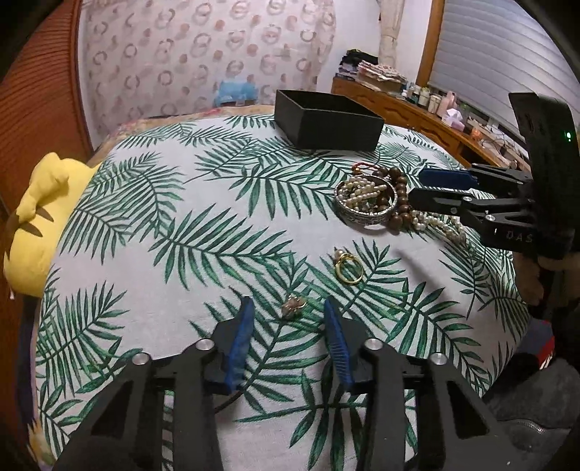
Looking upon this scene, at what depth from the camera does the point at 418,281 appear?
6.18 inches

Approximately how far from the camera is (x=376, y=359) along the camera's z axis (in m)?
0.069

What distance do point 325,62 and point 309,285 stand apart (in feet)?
7.898

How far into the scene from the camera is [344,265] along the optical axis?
0.521 feet

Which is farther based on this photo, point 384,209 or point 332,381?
point 384,209

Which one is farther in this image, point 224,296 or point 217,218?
point 217,218

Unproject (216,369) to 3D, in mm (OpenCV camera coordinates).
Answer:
(-26, 44, 68)

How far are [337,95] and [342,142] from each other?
5.49 inches

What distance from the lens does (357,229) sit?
0.185 metres

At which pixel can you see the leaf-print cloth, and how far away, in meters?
(217, 202), 0.186 meters

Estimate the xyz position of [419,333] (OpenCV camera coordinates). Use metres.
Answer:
(0.090, 0.061, 0.128)

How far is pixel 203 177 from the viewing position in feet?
0.684

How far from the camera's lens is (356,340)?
8.3cm

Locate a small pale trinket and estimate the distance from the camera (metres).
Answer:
[293, 306], 0.127 metres

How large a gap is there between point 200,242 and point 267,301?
0.068 metres

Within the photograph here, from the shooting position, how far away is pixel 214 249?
6.05 inches

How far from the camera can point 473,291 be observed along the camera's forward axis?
0.155 meters

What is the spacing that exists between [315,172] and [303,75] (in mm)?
2134

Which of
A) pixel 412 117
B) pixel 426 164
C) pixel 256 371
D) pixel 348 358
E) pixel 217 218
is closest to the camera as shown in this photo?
pixel 348 358

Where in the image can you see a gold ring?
(348,267)
